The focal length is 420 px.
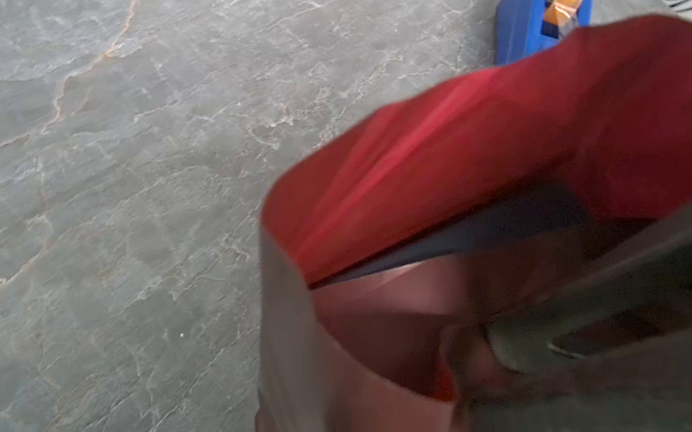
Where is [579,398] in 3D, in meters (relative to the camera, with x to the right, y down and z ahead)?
(0.046, 0.034, 0.081)

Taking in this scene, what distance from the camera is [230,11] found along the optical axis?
1.260 ft

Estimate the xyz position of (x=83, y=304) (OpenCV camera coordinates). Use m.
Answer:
(-0.151, 0.048, 0.244)

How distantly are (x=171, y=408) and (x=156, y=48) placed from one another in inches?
10.29

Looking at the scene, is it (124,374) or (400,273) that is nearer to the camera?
(400,273)

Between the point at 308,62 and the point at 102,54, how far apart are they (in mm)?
161

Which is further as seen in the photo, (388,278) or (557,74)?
(388,278)

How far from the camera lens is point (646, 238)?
10.4 centimetres

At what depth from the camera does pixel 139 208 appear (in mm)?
278

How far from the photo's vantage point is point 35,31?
0.337 m

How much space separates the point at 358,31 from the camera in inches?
15.68

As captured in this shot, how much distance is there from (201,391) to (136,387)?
1.35 inches

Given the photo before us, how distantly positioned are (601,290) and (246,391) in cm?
19.0

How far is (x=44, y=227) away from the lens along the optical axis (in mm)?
262

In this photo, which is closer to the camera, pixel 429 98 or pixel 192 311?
pixel 429 98

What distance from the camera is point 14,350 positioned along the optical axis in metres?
0.227

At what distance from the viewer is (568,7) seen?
1.161ft
